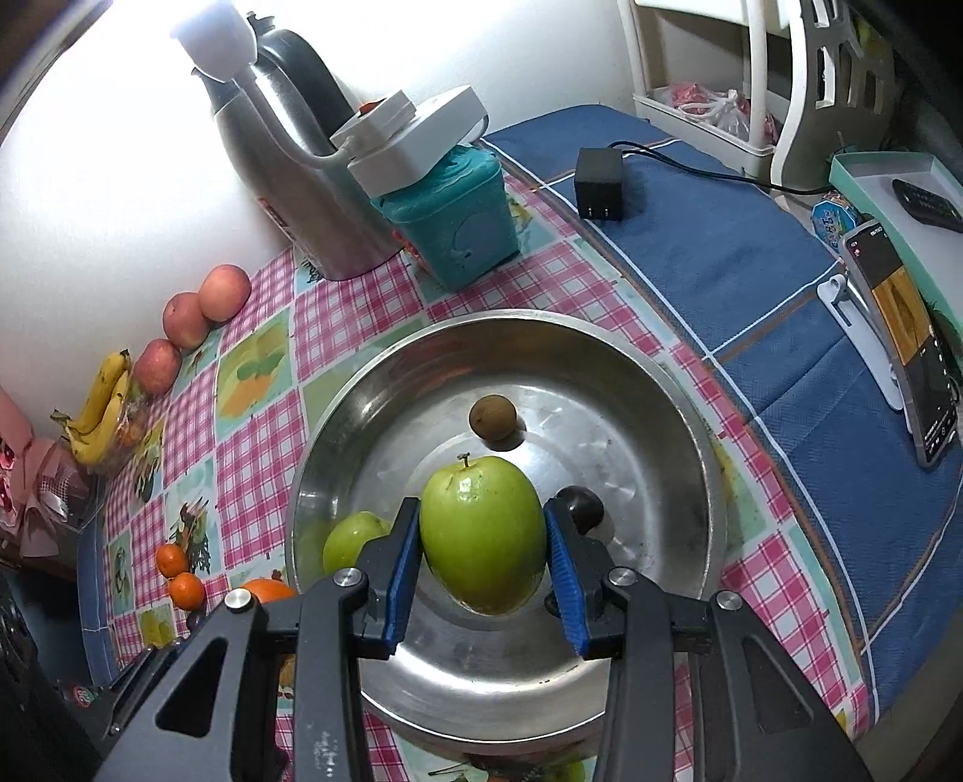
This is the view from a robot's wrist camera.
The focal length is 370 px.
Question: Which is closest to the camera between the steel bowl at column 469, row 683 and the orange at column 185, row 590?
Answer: the steel bowl

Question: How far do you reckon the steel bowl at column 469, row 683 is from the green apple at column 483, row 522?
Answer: approx. 0.128 m

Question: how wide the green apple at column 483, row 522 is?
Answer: approx. 0.036 m

